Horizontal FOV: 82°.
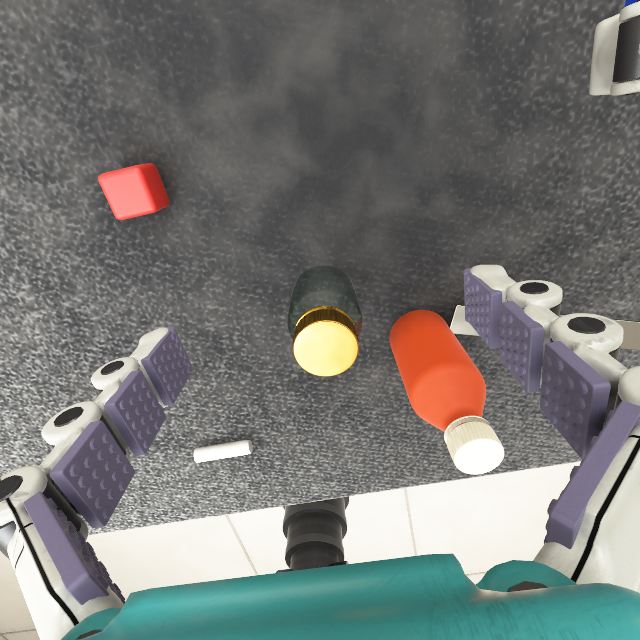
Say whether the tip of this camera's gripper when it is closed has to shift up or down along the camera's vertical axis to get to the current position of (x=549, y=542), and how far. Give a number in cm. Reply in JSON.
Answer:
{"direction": "down", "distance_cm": 3.5}

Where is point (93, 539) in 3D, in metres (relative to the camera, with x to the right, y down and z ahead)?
(-1.059, 1.026, 1.711)

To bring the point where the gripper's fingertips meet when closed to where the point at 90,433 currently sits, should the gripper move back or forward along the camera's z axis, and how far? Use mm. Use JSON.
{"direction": "back", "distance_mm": 52}

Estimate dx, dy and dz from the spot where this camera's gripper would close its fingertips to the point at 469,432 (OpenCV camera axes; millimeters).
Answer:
(89, 66, 68)

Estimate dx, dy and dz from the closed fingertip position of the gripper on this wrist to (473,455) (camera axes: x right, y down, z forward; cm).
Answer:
(9.2, 8.0, 6.8)

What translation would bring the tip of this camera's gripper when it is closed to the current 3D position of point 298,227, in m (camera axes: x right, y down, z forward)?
(-0.018, -0.078, 0.157)

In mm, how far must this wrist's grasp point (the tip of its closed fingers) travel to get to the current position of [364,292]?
190

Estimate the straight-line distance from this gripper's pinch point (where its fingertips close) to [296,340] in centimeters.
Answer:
9.7

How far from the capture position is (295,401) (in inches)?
15.34

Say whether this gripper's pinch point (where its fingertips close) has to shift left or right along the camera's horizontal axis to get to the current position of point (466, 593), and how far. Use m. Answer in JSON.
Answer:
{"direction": "right", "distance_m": 0.016}

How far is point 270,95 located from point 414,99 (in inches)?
4.10

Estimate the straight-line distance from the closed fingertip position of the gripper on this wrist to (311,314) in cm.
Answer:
10.0

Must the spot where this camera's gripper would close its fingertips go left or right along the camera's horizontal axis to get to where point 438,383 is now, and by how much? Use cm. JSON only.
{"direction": "right", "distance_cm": 8.2}

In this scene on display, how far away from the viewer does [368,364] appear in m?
0.369

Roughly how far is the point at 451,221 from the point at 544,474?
1653 millimetres

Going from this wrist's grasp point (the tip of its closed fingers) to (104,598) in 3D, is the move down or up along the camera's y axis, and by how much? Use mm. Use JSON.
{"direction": "down", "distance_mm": 49}

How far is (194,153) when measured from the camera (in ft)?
0.920

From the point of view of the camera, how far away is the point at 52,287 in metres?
0.329

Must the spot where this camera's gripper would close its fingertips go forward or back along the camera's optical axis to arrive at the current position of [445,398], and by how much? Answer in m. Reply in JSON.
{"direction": "forward", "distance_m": 0.096}

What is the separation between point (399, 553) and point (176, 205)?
1985 millimetres
